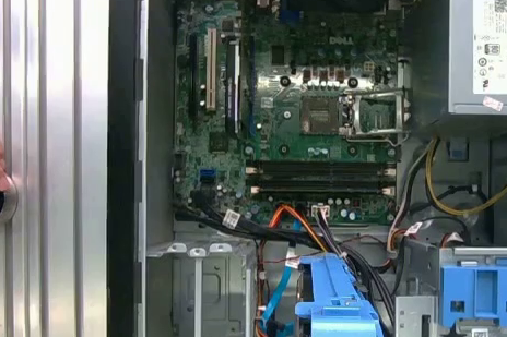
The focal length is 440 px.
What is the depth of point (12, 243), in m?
0.491
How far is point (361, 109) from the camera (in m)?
0.476
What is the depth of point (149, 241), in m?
0.377
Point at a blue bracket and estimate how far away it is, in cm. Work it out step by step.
Location: (506, 291)
Edges: (494, 265), (494, 319)
Size in pixels = 319 − 265 = 54 px
Real size ≈ 4.1 cm
Distance = focal length × real size / size in pixels = 440 × 4.1 / 54 = 33.4 cm
